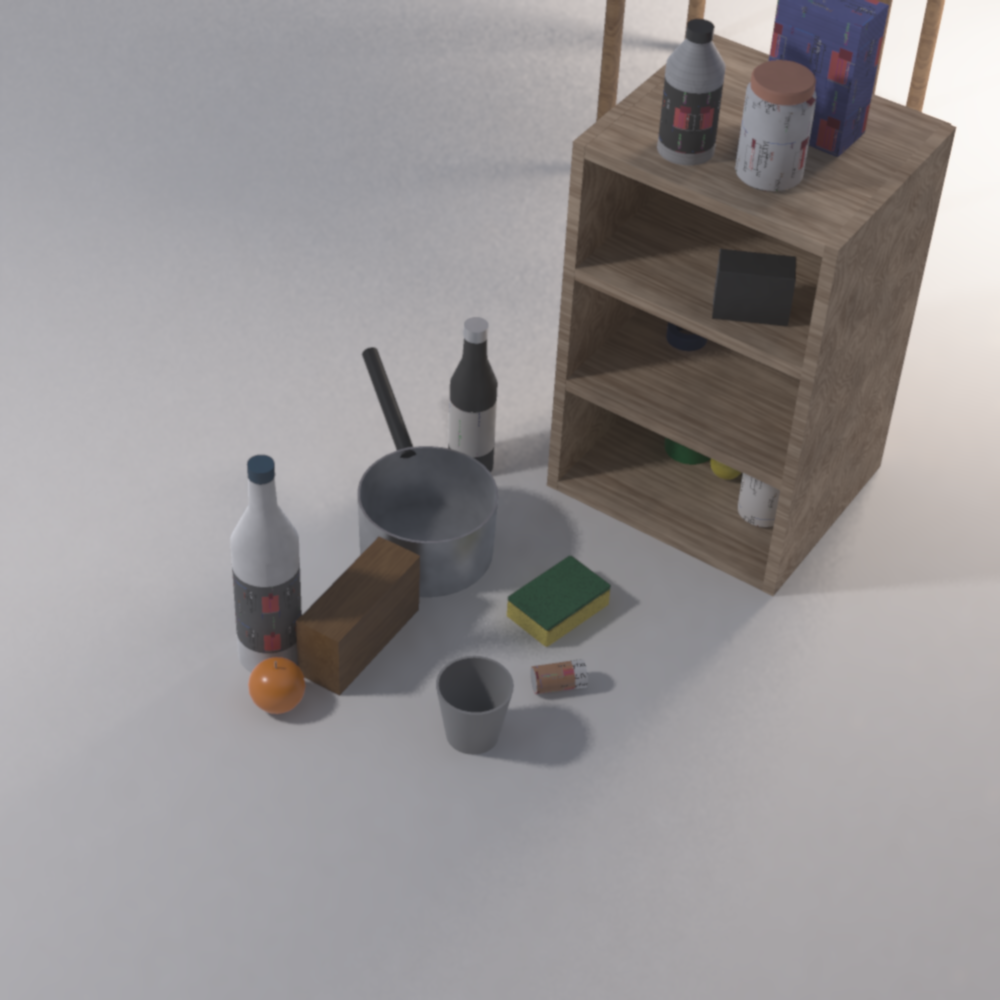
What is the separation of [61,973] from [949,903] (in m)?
0.93

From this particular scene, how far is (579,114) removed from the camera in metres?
3.31

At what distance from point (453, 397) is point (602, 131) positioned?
1.397 feet

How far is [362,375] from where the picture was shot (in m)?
2.83

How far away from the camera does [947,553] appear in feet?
8.63

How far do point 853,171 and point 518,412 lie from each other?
65.1cm

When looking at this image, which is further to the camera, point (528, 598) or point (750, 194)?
point (528, 598)

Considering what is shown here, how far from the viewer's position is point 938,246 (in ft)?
10.16

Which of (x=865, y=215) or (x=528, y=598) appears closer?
(x=865, y=215)

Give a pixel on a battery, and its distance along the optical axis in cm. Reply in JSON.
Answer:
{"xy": [559, 676], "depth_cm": 241.6}

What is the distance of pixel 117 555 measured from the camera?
2.57 metres

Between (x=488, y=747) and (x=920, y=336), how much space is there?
0.97 metres

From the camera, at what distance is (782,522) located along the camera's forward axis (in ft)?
8.14

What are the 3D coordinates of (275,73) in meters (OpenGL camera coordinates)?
(-0.359, 0.681, -3.360)

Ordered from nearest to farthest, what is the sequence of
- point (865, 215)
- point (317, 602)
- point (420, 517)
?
point (865, 215) < point (317, 602) < point (420, 517)

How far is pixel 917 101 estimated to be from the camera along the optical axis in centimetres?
332.8

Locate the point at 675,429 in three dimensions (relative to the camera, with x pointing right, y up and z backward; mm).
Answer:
(208, 84, -2499)

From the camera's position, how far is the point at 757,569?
8.443 feet

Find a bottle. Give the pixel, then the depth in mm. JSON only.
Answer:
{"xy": [692, 97], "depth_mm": 2244}
